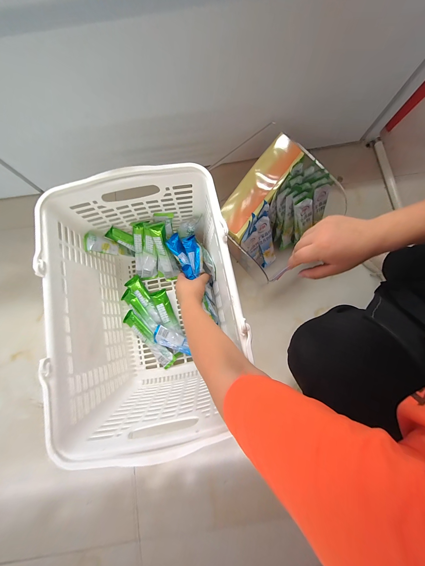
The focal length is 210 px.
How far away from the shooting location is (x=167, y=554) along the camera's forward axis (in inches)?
17.39

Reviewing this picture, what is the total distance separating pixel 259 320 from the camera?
54.1 cm

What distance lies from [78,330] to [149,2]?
0.514m

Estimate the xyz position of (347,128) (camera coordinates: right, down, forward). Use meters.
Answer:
(0.383, -0.440, 0.594)

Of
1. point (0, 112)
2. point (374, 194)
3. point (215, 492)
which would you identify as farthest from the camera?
point (374, 194)

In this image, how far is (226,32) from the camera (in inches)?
13.41

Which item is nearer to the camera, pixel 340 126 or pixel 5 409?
pixel 5 409

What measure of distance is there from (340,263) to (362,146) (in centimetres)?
56.8

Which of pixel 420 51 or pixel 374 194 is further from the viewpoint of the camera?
pixel 374 194

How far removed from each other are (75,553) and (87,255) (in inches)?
24.64

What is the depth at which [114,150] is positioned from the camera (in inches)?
20.32

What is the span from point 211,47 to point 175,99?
10.7 cm

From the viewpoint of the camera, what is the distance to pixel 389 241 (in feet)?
0.867

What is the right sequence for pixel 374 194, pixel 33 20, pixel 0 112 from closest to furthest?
1. pixel 33 20
2. pixel 0 112
3. pixel 374 194

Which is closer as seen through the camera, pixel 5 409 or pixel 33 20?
pixel 33 20

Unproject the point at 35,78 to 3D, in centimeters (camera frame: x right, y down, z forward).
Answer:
(-30.7, -35.5, 36.4)

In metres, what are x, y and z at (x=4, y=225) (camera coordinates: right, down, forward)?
(-0.580, -0.162, 0.583)

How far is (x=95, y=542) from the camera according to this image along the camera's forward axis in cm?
45.2

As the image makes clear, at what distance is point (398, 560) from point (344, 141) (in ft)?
2.709

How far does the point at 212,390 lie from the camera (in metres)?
0.267

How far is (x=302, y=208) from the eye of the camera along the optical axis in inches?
17.74

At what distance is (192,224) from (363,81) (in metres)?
0.519

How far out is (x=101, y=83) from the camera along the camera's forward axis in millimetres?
390
